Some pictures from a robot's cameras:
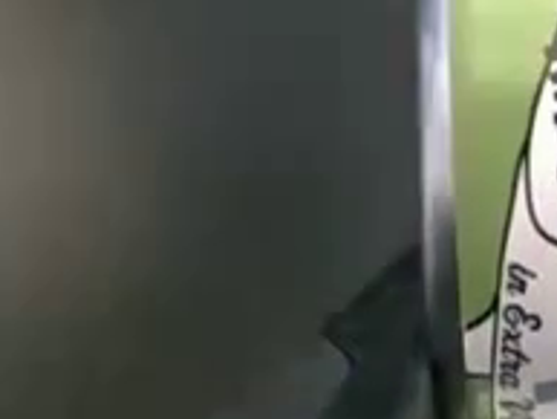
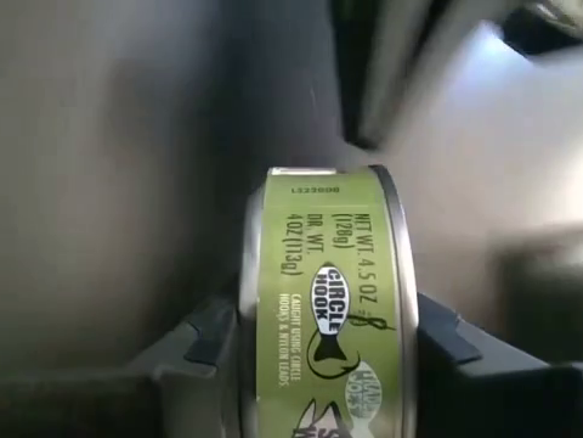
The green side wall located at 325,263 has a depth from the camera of seventy-nine millimetres.
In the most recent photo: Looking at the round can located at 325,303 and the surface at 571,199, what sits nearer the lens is the round can located at 325,303.
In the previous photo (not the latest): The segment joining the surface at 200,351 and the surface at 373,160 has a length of fifty-four millimetres.
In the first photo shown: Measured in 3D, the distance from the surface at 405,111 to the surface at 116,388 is eighty-four millimetres.
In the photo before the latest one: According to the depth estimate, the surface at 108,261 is two hundred four millimetres from the camera.
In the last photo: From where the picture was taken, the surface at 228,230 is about one hundred seventy-one millimetres away.
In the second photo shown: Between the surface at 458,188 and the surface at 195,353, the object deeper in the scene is the surface at 458,188.
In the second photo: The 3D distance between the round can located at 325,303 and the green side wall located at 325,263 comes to eight millimetres.
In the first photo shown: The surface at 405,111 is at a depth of two hundred twenty-one millimetres.
